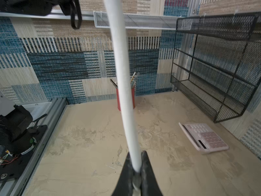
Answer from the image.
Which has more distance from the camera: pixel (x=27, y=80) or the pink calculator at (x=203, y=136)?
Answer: pixel (x=27, y=80)
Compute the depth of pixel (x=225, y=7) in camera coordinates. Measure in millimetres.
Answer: 411 millimetres
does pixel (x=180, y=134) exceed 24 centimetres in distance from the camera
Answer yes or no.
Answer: yes
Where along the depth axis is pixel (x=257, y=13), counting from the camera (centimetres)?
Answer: 29.6 centimetres
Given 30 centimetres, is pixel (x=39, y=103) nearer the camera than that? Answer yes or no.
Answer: no
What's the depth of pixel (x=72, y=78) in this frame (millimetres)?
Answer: 643 millimetres
